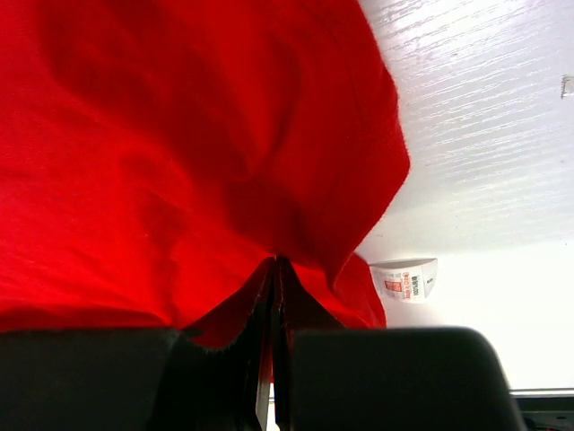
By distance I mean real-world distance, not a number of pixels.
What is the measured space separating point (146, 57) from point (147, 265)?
0.329 ft

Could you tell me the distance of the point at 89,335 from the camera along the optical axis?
0.033 m

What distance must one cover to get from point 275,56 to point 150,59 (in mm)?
36

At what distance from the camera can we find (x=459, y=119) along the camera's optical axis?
109 millimetres

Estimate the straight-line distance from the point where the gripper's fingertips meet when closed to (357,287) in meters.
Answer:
0.041

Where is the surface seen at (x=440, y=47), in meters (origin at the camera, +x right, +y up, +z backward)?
(0.040, 0.045, -0.093)

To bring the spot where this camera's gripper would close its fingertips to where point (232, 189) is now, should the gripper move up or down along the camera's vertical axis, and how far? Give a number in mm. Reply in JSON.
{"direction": "up", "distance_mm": 29}

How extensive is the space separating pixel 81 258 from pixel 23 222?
2.9 centimetres

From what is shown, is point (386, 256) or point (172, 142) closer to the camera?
point (172, 142)

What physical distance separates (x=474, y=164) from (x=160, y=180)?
0.364 ft

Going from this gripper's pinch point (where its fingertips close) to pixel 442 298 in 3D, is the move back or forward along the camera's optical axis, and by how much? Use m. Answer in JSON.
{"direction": "forward", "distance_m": 0.038}

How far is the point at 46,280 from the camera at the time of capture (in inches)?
7.53

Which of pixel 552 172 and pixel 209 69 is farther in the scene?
pixel 552 172

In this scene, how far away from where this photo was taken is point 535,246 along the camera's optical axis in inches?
5.90

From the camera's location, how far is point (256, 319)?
85mm

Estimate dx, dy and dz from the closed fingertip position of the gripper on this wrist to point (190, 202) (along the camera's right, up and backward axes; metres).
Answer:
(-0.031, 0.025, 0.017)

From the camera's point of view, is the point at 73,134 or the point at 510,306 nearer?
the point at 73,134

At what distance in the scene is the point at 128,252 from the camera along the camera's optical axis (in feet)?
0.540

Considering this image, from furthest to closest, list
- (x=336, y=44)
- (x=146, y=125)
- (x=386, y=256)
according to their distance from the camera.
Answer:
(x=386, y=256)
(x=146, y=125)
(x=336, y=44)

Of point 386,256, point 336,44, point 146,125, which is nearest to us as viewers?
point 336,44

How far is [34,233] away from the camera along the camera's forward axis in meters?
0.163

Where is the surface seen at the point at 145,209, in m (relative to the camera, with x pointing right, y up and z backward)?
(-0.058, 0.003, -0.144)

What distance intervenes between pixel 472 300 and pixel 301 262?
101 mm

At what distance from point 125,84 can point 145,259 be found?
0.287 ft

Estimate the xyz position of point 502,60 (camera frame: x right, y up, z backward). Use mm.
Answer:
(58, 42, -94)

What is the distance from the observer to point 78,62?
101 millimetres

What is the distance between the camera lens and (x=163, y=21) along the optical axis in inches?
3.62
